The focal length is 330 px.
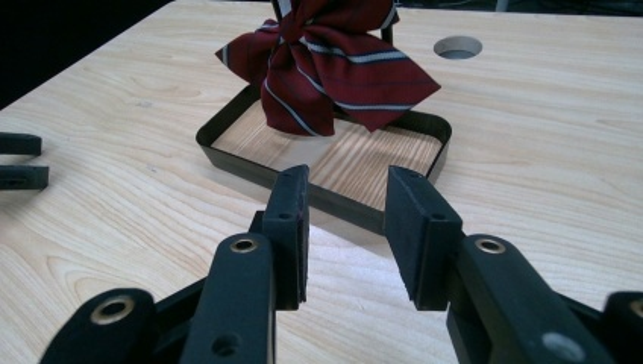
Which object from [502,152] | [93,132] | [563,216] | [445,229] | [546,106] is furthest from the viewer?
[93,132]

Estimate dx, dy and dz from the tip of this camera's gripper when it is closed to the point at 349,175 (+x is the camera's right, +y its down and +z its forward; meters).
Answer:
(0.013, -0.012, 0.143)

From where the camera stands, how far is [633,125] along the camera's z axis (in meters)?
0.248

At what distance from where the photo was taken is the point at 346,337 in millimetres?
190

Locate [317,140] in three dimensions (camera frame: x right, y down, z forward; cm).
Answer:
(-0.3, -3.6, 28.6)

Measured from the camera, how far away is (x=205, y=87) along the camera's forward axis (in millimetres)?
399

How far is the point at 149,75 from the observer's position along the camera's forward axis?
448 mm

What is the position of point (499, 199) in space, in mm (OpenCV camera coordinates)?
(124, 12, 228)

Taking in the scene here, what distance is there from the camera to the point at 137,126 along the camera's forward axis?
372 mm

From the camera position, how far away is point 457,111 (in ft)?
0.958

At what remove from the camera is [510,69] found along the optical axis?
31.6cm

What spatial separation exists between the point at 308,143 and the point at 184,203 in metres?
0.118

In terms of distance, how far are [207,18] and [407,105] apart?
450 millimetres

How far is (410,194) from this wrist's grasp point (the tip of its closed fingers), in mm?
31

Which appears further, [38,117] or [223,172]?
[38,117]

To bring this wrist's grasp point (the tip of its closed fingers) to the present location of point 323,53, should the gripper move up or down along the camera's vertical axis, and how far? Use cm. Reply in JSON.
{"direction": "up", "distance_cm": 9.1}

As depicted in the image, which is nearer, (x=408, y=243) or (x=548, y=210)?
(x=408, y=243)

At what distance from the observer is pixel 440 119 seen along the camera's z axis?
0.249 metres

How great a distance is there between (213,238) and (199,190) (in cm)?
5.6

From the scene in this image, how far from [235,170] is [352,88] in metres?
0.122

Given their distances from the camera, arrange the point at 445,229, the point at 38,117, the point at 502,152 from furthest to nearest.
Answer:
1. the point at 38,117
2. the point at 502,152
3. the point at 445,229

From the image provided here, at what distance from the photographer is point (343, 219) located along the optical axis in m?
0.238

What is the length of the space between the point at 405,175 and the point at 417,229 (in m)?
0.021

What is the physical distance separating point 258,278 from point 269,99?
0.696 feet

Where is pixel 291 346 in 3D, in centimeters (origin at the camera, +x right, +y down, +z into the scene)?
(-1.7, 9.6, 19.2)

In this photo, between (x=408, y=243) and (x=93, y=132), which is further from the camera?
(x=93, y=132)

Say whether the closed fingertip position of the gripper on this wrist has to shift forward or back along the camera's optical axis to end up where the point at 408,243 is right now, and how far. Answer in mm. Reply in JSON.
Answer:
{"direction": "back", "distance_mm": 29}
